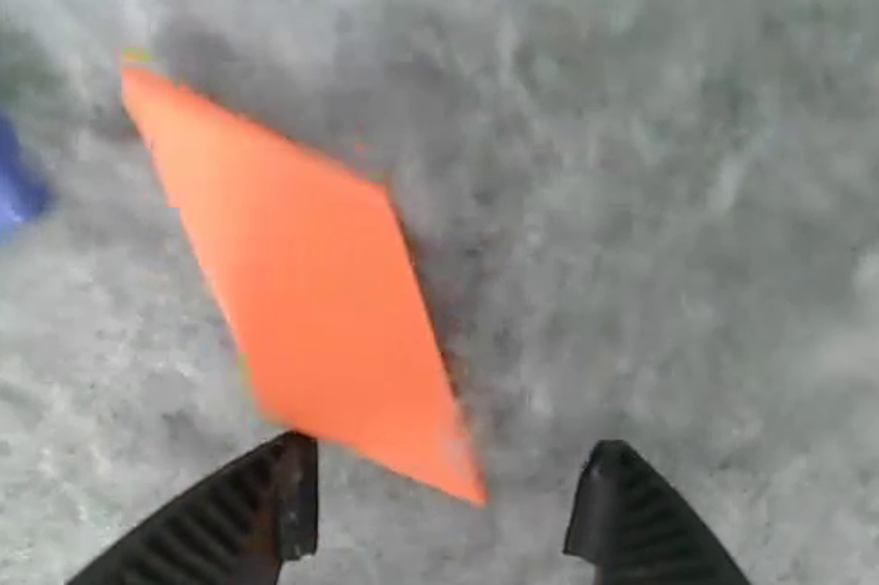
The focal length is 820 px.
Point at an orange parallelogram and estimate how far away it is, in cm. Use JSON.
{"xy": [302, 297], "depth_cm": 11.6}
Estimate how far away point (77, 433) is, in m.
0.130
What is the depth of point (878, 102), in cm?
10.8
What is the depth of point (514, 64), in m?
0.107
